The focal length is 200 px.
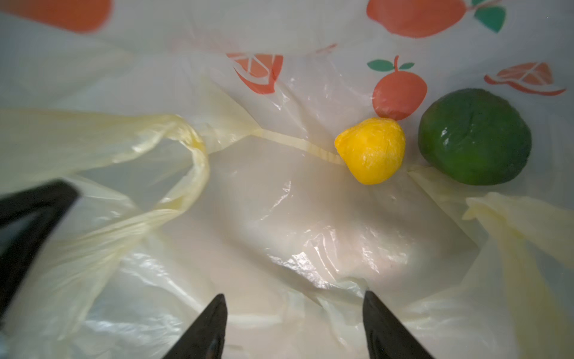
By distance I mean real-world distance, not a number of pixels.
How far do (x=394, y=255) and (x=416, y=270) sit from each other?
0.069 feet

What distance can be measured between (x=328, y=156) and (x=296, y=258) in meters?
0.106

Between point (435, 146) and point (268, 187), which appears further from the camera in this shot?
point (268, 187)

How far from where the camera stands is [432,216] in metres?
0.188

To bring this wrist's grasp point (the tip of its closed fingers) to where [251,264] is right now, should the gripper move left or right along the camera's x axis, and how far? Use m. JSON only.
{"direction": "left", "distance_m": 0.043}

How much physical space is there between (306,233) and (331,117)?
0.388 ft

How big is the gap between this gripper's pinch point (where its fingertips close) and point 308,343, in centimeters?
15.2

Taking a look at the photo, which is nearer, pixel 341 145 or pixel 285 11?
pixel 341 145

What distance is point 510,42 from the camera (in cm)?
17.9

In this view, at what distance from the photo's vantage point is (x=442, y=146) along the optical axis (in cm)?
15.7

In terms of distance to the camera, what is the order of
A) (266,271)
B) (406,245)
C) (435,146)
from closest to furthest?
1. (435,146)
2. (406,245)
3. (266,271)

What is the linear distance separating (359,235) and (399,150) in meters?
0.084

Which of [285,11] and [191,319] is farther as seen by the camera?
[285,11]

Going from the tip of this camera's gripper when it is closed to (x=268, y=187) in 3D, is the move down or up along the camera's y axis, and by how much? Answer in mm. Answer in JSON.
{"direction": "up", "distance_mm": 49}

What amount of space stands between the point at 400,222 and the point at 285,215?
0.114 metres

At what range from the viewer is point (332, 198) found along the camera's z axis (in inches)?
8.23

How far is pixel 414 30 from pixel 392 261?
0.212 meters

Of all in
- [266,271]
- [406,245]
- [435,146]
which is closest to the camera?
[435,146]

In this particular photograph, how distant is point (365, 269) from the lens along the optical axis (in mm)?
200

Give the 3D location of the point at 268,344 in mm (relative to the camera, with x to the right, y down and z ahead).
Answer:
(-25, 156, 214)

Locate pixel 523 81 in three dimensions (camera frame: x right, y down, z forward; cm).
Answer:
(20.1, -8.6, 17.5)

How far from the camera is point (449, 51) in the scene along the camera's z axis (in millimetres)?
191

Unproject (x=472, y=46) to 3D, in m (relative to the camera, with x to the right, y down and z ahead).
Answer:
(0.167, -0.122, 0.187)

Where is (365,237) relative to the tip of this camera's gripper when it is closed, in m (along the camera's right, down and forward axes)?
(0.074, -0.003, 0.107)

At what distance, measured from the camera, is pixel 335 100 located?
214 mm

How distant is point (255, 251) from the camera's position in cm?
22.4

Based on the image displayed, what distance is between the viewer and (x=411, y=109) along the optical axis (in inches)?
7.71
